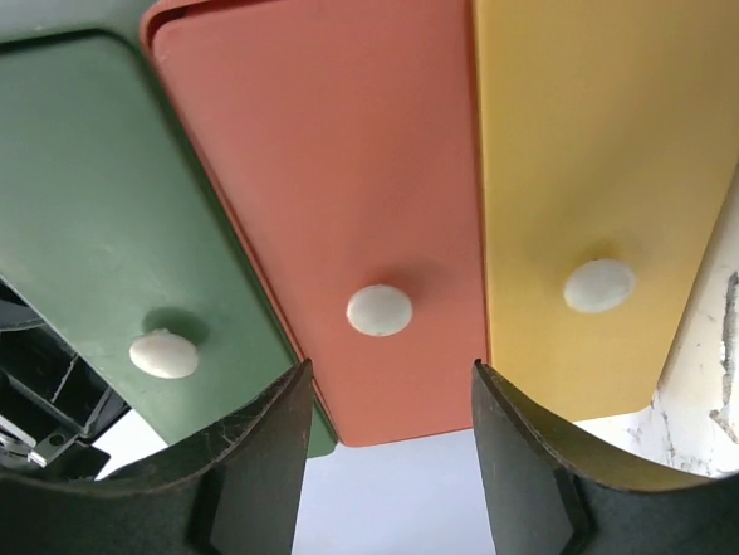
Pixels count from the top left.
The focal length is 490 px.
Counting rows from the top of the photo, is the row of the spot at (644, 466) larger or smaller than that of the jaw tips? Larger
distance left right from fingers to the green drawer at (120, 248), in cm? 7.7 cm to the left
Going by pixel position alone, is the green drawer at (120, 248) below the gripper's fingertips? No
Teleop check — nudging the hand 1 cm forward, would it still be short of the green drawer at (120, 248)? Yes
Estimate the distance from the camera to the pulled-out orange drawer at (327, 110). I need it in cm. 11.7 cm
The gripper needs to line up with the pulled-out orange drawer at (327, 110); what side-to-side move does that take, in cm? 1.5 cm to the left
